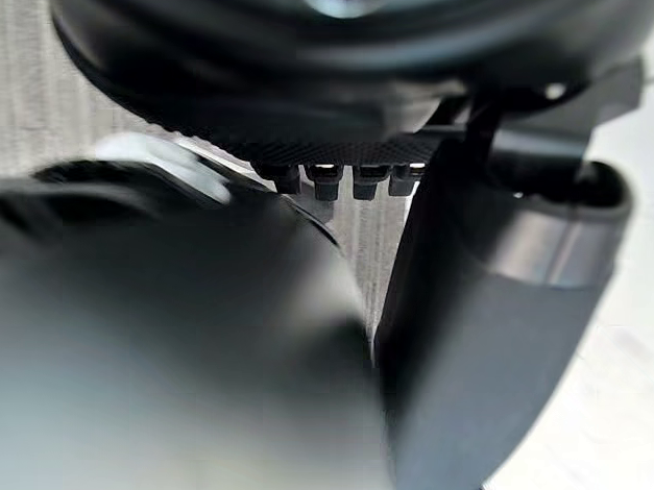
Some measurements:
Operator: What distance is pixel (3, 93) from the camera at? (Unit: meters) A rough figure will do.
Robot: 0.53 m.
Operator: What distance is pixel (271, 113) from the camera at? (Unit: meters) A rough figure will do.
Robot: 0.05 m.
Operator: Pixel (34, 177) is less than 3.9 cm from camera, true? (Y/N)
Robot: N.
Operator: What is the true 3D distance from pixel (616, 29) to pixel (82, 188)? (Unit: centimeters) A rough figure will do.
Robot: 9 cm.
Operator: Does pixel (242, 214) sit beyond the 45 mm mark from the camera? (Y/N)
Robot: Y.
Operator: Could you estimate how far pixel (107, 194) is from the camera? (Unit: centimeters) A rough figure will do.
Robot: 7 cm.
